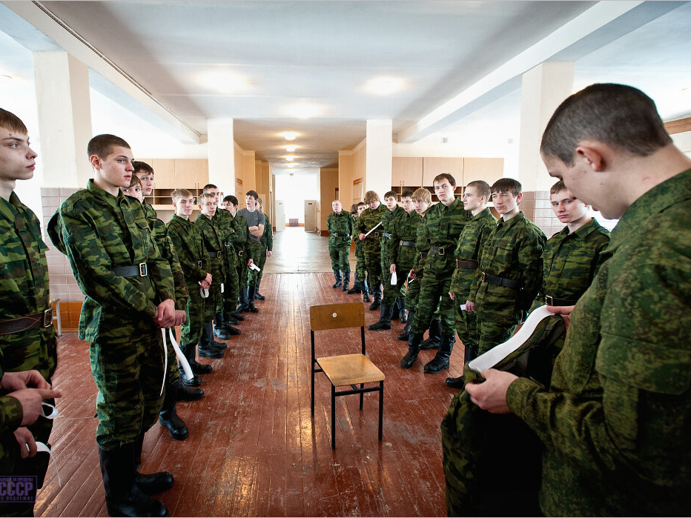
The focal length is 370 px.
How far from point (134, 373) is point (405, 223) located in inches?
140

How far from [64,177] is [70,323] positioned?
5.46 ft

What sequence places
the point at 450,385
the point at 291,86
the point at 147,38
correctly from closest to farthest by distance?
the point at 450,385
the point at 147,38
the point at 291,86

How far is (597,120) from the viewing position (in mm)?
773

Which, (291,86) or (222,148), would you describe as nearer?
(291,86)

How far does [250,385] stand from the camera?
299cm

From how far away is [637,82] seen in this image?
6165mm

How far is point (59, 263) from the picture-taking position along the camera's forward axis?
13.3 ft

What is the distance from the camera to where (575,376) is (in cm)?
81

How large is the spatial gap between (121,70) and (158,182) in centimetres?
587

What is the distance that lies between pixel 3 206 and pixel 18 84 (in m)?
6.36

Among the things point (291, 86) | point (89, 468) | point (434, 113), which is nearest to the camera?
point (89, 468)

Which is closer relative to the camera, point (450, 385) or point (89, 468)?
point (89, 468)

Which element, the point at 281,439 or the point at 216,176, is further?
the point at 216,176

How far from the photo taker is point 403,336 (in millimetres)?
4122

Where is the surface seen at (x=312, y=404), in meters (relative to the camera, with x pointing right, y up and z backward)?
(-0.23, -1.00, -2.51)

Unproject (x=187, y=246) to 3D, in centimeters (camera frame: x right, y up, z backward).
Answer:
(-138, 11, -315)

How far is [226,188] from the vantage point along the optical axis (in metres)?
8.78

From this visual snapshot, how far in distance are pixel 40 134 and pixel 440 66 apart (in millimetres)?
5089

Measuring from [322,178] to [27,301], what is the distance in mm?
17473

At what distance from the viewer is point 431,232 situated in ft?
11.7

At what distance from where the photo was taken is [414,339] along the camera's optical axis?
339 centimetres

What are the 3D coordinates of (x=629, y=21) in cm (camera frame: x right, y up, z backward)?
(265, 222, -354)
